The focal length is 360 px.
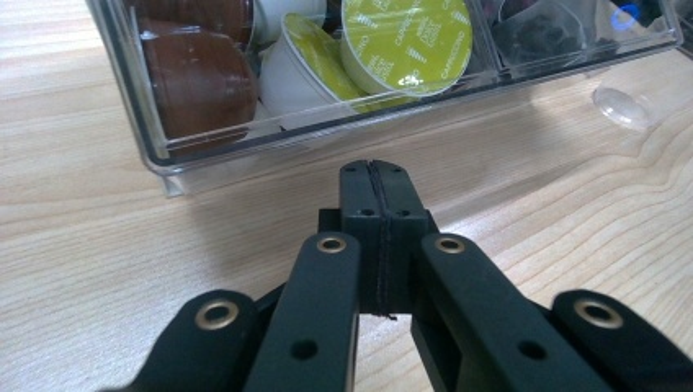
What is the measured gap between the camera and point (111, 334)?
13.9cm

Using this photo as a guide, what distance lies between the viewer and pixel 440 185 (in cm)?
20.7

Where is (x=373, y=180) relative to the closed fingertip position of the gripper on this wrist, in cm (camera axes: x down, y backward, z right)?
(-1.1, 0.0, -0.2)

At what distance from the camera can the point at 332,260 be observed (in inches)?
2.86

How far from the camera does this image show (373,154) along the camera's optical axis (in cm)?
21.2

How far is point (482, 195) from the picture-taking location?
8.24 inches

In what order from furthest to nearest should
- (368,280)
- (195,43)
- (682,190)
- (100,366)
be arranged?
(682,190) > (100,366) > (195,43) > (368,280)

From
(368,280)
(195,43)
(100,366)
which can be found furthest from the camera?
(100,366)

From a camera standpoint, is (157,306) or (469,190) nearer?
(157,306)

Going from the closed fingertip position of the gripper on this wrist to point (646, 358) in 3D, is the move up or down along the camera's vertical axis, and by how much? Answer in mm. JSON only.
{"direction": "down", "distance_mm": 17}

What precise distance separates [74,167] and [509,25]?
234 millimetres

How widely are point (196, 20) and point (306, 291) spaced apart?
113 mm

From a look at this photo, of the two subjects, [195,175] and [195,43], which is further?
[195,175]

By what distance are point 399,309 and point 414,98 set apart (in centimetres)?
7.4

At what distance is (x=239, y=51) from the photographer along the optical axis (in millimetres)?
121

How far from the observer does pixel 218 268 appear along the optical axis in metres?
0.16

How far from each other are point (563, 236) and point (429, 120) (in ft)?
0.34

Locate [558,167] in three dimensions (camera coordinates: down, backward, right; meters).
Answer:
(-0.018, -0.233, 0.141)

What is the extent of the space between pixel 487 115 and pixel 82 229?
24.8 cm

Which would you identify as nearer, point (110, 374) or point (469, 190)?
point (110, 374)

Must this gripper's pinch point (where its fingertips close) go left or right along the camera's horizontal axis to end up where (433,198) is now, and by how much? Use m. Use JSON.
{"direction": "right", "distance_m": 0.040}

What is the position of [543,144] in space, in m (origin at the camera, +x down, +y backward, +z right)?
(-0.035, -0.243, 0.137)

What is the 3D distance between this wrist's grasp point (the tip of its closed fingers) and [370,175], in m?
0.01

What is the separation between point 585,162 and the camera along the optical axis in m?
0.24

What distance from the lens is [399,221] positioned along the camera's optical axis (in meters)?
0.09

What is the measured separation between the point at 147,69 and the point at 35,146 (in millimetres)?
129

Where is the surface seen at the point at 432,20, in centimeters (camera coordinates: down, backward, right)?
(-6.5, -13.1, 3.3)
